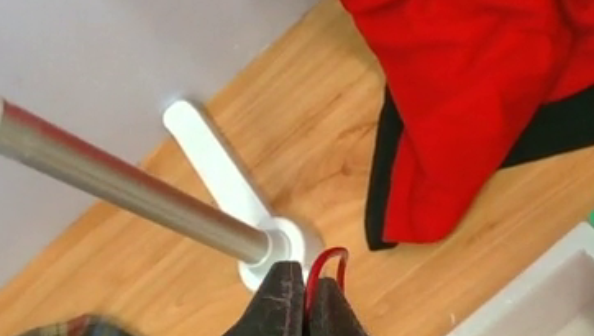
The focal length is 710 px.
[request] In this picture, how far from the camera is the surface at (407, 100)? Use millimeters.
[reply] Around 468mm.
[request] is the camera less than 280mm away from the surface at (268, 233)
[reply] nope
[request] The surface at (407, 100) to the surface at (463, 192), how far? Use millimeters.
[reply] Around 73mm, point to point.
[request] how far the surface at (191, 300) from the surface at (581, 72)
Use millimeters.
[reply] Around 323mm, point to point.
[request] Is it the surface at (191, 300) or the surface at (581, 72) that's farther from the camera?
[reply] That would be the surface at (191, 300).
[request] The surface at (463, 192) — depth? Use millimeters.
[reply] About 439mm.
